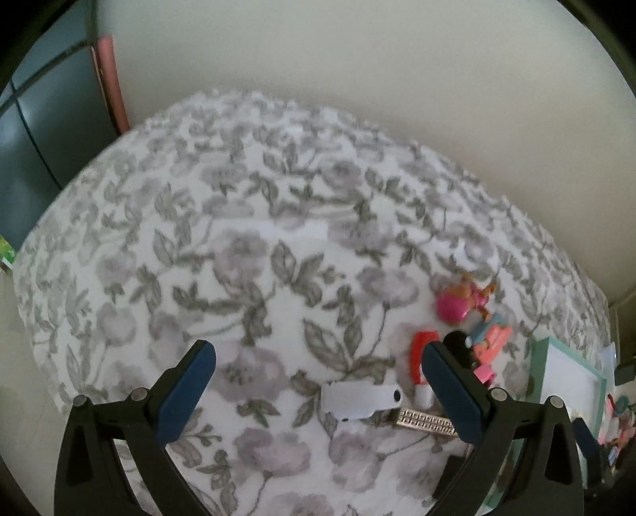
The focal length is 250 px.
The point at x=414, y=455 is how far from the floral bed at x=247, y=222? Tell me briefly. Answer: roughly 11.8 inches
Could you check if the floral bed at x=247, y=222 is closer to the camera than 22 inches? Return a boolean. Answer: True
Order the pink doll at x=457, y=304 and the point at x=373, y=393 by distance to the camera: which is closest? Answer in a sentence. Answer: The nearer one is the point at x=373, y=393.
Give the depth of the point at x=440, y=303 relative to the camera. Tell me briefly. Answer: 8.8 inches or so.
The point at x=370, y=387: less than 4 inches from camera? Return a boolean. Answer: False
